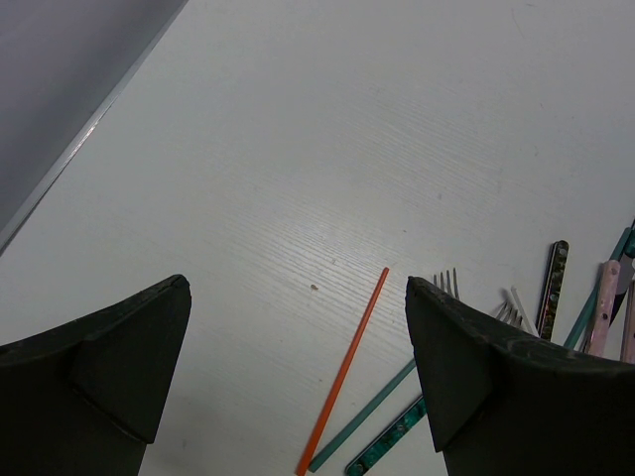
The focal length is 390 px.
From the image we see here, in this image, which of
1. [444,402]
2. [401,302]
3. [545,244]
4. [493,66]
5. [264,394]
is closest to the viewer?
[444,402]

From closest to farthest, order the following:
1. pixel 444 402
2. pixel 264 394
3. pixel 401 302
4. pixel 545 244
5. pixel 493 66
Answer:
1. pixel 444 402
2. pixel 264 394
3. pixel 401 302
4. pixel 545 244
5. pixel 493 66

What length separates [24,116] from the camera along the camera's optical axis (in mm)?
340

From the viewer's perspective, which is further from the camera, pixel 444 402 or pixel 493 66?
pixel 493 66

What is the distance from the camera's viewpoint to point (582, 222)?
38.6 centimetres

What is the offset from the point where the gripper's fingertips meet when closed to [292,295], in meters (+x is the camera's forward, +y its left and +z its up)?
(0.195, 0.010, -0.030)

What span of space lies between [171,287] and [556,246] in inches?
14.53

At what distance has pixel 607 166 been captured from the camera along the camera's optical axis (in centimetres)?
40.4

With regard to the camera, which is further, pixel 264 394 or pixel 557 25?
pixel 557 25

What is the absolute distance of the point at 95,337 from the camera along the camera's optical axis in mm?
86

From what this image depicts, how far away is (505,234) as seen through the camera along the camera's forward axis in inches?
14.79

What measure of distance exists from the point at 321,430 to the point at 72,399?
10.93 inches

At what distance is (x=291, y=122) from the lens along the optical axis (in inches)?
15.05

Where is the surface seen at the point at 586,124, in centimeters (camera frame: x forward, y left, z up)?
(41.3, -29.7, 12.6)

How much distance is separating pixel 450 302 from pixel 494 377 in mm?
37

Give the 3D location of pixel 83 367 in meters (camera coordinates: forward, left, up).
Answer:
(0.082, 0.048, -0.027)

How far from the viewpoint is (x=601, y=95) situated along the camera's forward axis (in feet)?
1.39

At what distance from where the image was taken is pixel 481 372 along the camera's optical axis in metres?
0.08

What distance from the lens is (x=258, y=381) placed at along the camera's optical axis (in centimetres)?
32.6

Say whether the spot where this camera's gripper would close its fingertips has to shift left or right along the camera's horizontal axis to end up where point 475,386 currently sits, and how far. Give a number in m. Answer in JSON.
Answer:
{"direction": "right", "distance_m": 0.042}

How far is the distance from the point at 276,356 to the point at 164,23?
0.35m

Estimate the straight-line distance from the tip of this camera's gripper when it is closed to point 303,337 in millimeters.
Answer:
199

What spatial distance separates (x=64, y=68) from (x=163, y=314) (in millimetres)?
345

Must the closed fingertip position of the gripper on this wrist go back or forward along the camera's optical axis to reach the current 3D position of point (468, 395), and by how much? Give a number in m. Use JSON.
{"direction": "back", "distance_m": 0.061}

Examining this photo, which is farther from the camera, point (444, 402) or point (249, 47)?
point (249, 47)

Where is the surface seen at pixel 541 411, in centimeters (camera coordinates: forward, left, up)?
(6.1, -3.7, -2.7)

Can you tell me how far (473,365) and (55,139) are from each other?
0.41 m
